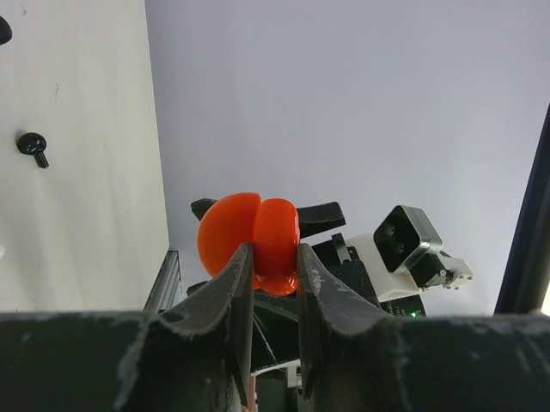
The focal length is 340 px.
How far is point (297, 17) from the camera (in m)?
0.669
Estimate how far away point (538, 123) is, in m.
0.813
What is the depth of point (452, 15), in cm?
70.5
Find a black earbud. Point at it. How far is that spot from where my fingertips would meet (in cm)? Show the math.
Where the fingertips would meet: at (274, 248), depth ≈ 14.9 cm
Black earbud: at (31, 143), depth ≈ 22.3 cm
Forward = object depth - fingertip depth = 22.3 - 14.9 = 7.4 cm
Right of the fingertips ≈ -16.5 cm
Down from the fingertips ≈ -6.1 cm
Distance = √(forward² + right² + down²) = √(7.4² + (-16.5)² + (-6.1)²) = 19.1 cm
